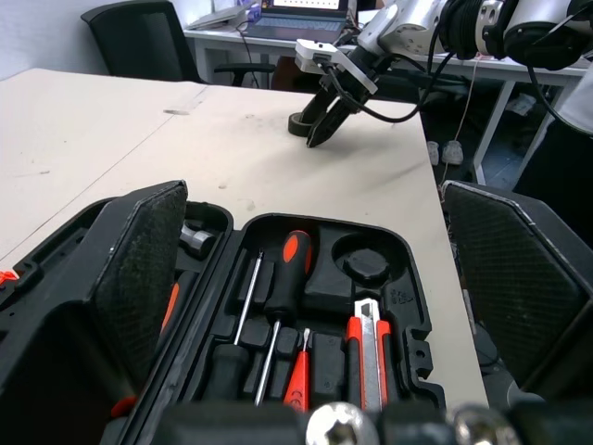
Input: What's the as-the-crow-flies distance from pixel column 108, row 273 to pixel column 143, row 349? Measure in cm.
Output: 2.0
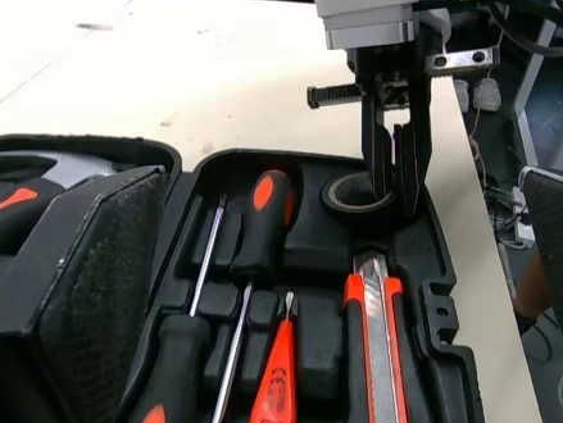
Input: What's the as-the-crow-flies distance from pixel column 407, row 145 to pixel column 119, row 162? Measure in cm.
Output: 17.2
